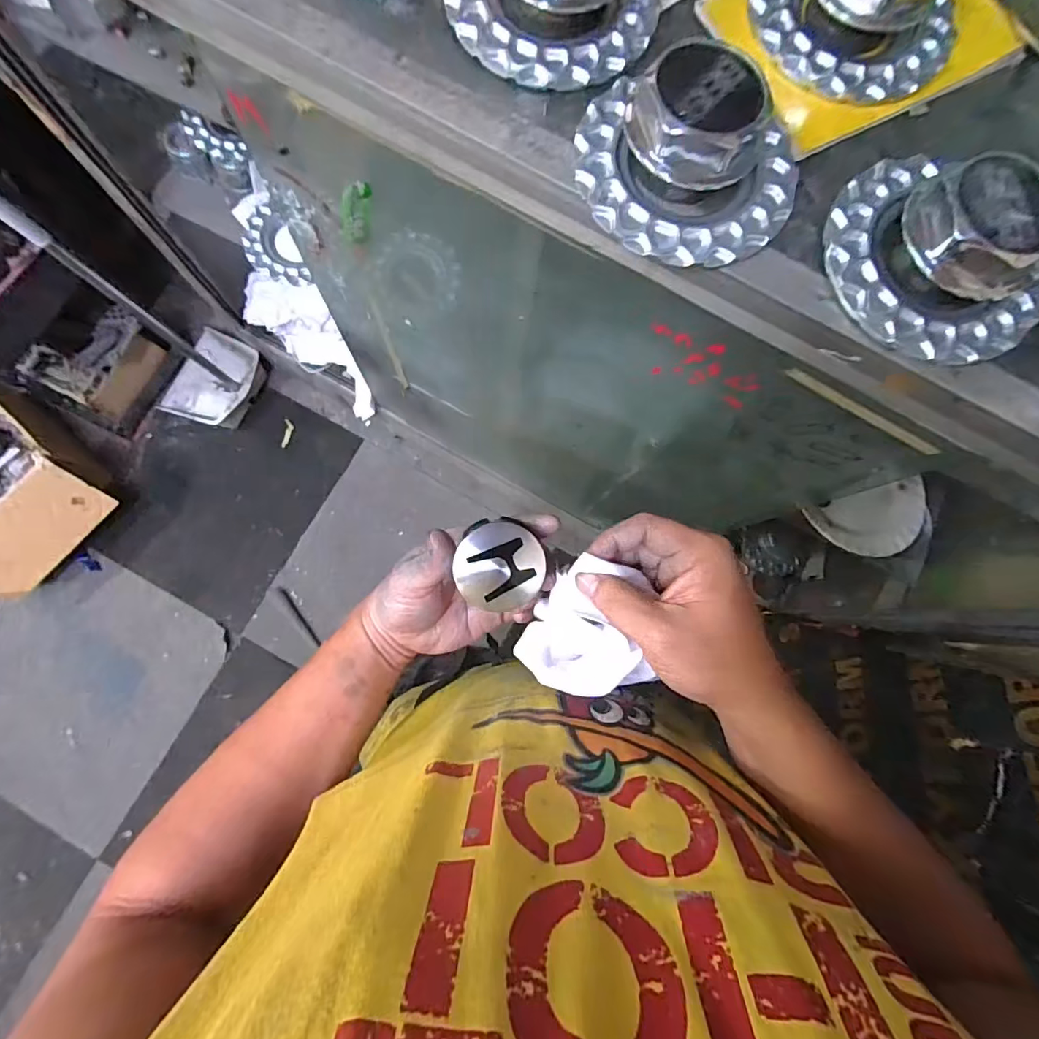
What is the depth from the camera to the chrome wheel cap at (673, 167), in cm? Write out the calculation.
Edges: (690, 37), (690, 268)
Real size parallel to the image plane ≈ 15.9 cm
Size in the image = 268 - 37 = 231 px
Focal length ≈ 510 px
Distance from the camera = focal length · real size / size in the image = 510 · 15.9 / 231 = 35.1 cm
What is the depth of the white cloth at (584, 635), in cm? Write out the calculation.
Edges: (585, 552), (585, 697)
Real size parallel to the image plane ≈ 9.4 cm
Size in the image = 697 - 552 = 145 px
Distance from the camera = focal length · real size / size in the image = 510 · 9.4 / 145 = 33.1 cm
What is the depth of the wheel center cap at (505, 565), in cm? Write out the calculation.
Edges: (501, 516), (501, 614)
Real size parallel to the image plane ≈ 6.0 cm
Size in the image = 614 - 516 = 98 px
Distance from the camera = focal length · real size / size in the image = 510 · 6.0 / 98 = 31.2 cm
